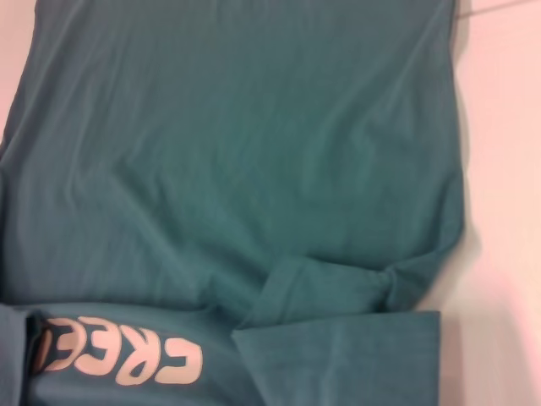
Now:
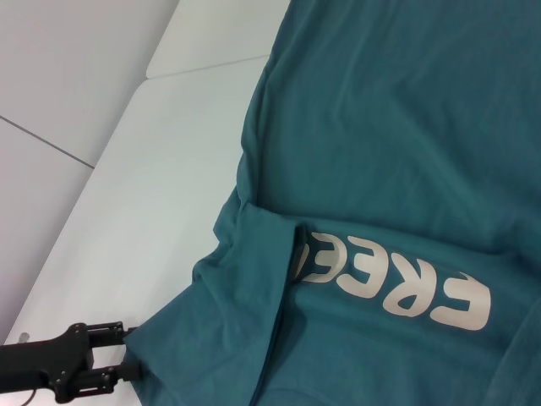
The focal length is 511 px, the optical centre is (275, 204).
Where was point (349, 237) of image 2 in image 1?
[80, 317]
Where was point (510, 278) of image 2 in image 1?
[210, 329]
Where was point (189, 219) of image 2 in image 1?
out of view
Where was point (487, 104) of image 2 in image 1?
[188, 174]
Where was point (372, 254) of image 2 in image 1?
[106, 329]
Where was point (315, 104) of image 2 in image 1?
[49, 184]
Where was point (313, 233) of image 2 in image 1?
[49, 320]
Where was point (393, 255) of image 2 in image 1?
[122, 327]
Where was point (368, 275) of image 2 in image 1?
[105, 351]
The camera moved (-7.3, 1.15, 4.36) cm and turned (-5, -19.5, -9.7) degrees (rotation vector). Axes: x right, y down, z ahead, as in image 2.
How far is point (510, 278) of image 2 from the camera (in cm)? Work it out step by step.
In image 1: (210, 329)
Lens distortion: small
Without the rotation = (210, 329) rotated by (5, 19.5, 9.7) degrees = (368, 285)
Parallax in x = 368 − 510 = -142 px
Pixels from centre = 368 − 275 = 93 px
Depth = (focal length × move right − pixels from centre × move ahead) / parallax = (511 × (-7.3) − 93 × 4.36) / (-142) = (-3730.3 − 405.48) / (-142) = -4135.78 / (-142) = 29.1 cm
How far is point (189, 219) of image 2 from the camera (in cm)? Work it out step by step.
In image 1: out of view, so can't triangulate
Depth ≈ 60.6 cm
